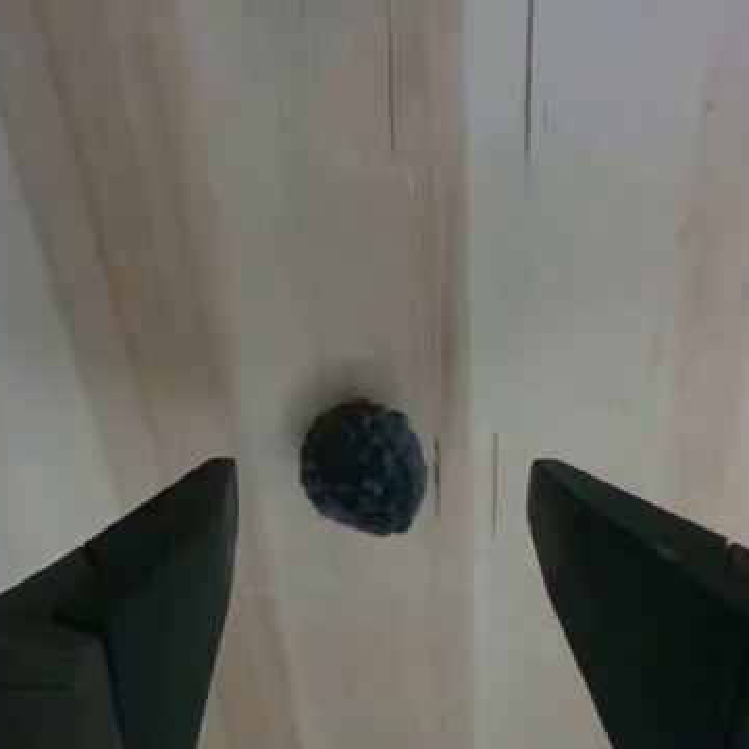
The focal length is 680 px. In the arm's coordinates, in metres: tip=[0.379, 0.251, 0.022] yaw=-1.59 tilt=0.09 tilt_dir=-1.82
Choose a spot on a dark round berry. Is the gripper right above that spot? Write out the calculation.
Dark round berry: pixel (365, 467)
Spot straight below the gripper: (394, 465)
Gap right in the picture ~ -0.005 m
Gap up in the picture ~ 0.000 m
Picture right, in the arm's axes = (cos(yaw), sin(yaw)) = (cos(-1.59), sin(-1.59)) = (-0.019, -1.000)
Picture up, in the arm's axes = (-sin(yaw), cos(yaw)) = (1.000, -0.019)
Move = gap right * picture right + gap up * picture up = -0.005 * (-0.019, -1.000) + 0.000 * (1.000, -0.019) = (0.000, 0.005) m
Goal = tip + move = (0.379, 0.251) + (0.000, 0.005) = (0.379, 0.256) m
Distance to move = sqrt(0.000**2 + 0.005**2) = 0.005 m
Lined up (within 0.02 m)? 0.005 < 0.02, so yes
